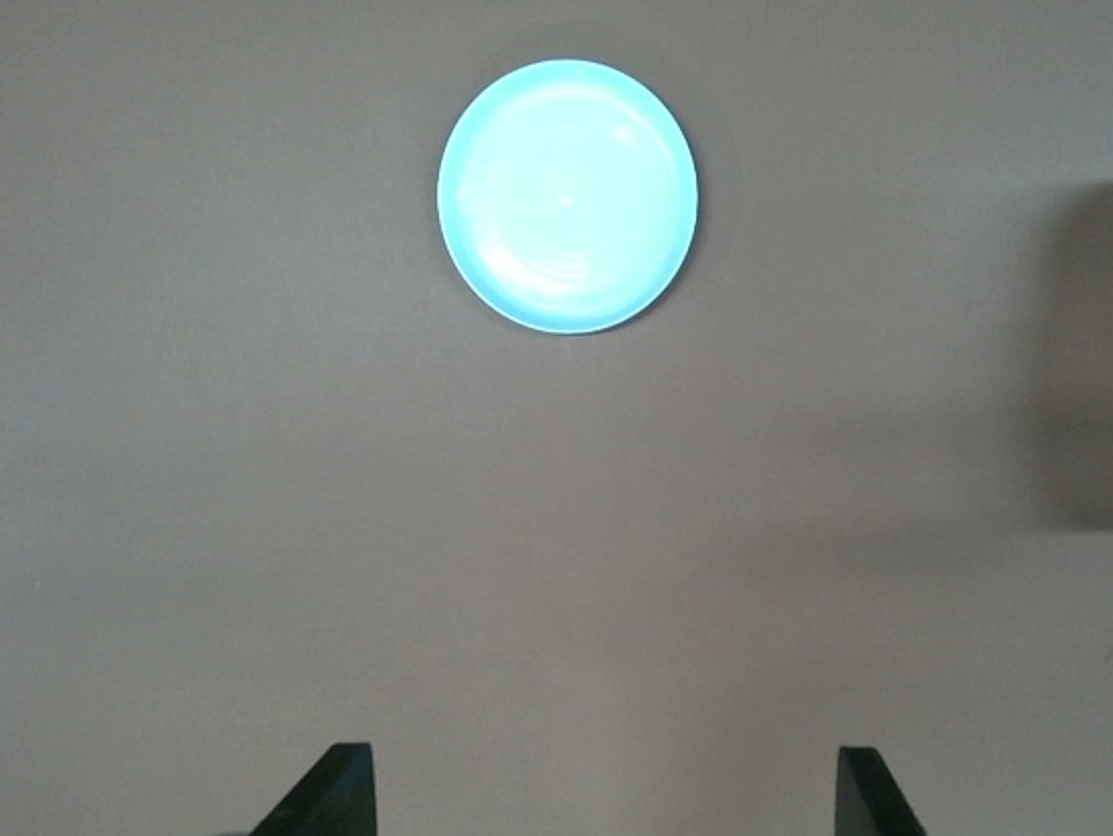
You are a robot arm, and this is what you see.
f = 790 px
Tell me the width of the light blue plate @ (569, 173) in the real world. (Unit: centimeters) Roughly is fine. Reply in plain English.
18 centimeters wide.
